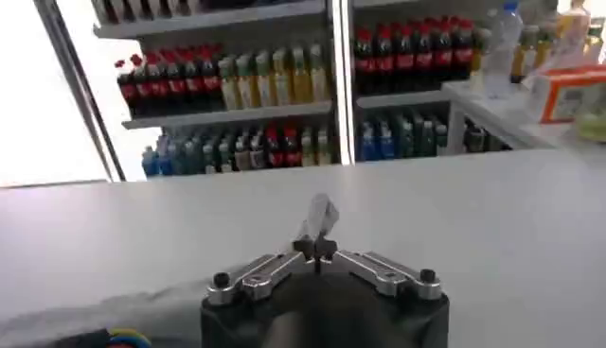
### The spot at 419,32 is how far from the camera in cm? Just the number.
115.3

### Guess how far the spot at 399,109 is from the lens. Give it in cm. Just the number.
141.1

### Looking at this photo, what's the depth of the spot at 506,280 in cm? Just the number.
28.6

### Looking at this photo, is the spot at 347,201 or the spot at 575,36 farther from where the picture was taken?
spot at 575,36

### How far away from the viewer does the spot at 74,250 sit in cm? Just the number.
39.9

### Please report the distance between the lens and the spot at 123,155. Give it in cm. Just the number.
214.3

